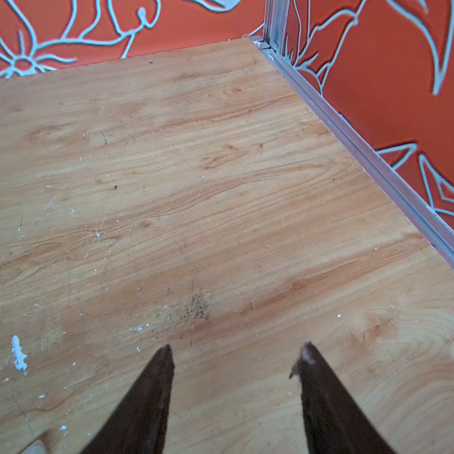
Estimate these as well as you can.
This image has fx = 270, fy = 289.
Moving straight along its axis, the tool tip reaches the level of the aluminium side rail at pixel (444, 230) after 225 millimetres.
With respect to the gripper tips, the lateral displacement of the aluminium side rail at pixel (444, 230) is 265 millimetres to the right.
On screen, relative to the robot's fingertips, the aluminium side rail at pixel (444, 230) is higher.
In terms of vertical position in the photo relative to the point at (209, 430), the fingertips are further up.
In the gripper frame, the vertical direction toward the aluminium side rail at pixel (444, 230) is down.
